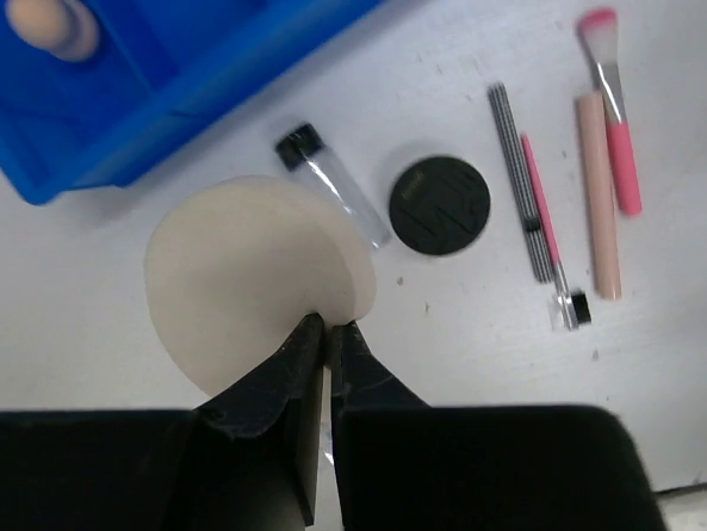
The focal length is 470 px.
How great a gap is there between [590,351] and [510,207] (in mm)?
116

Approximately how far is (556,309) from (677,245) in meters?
0.084

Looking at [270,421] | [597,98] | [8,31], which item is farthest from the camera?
[8,31]

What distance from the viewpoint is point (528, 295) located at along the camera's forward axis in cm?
31.7

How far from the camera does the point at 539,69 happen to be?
28.6cm

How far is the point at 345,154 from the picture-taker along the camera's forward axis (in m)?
0.312

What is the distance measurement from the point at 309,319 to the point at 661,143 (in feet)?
0.876

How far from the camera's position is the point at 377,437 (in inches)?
1.25

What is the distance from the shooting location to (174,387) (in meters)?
0.369

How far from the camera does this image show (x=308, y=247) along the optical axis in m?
0.135

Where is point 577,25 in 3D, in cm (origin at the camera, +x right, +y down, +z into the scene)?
(13.2, -14.2, 27.8)

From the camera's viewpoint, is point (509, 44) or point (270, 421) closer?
point (270, 421)

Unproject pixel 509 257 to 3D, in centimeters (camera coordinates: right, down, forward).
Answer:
(10.4, -0.5, 31.3)

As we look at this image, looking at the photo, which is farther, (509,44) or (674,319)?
(674,319)

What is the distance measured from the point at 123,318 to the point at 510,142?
0.311 meters

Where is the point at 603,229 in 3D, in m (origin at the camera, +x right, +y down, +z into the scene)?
(0.158, -0.022, 0.295)

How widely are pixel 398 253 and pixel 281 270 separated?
19.1cm

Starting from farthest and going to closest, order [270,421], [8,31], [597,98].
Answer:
1. [8,31]
2. [597,98]
3. [270,421]

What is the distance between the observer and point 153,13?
11.88 inches

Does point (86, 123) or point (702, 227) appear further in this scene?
point (86, 123)

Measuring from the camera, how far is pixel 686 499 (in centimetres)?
33.4

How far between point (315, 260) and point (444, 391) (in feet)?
0.783

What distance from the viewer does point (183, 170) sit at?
0.328m
